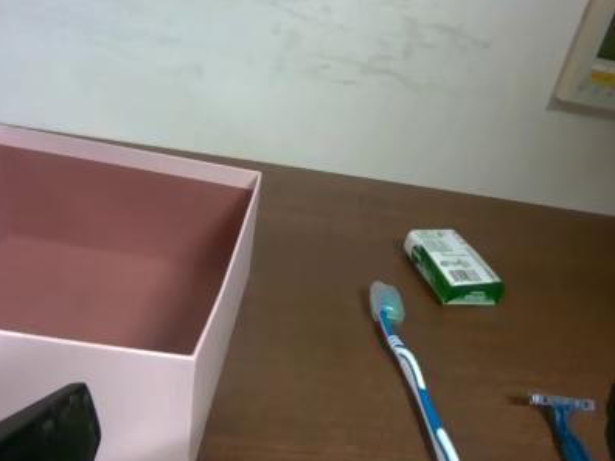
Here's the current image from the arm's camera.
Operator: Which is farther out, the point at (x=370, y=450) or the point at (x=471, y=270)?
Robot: The point at (x=471, y=270)
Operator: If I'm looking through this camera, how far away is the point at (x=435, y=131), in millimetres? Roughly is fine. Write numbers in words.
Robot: Six hundred eleven millimetres
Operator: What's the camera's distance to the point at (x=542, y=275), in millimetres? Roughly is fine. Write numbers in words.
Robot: Four hundred ninety-nine millimetres
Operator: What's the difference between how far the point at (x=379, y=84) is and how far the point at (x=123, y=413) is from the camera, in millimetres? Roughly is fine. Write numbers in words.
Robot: Three hundred fifty-one millimetres
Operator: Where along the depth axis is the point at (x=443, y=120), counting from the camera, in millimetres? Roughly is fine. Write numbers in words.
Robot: Six hundred four millimetres
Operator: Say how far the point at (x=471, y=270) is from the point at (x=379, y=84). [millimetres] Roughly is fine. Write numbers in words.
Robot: Two hundred sixty-two millimetres
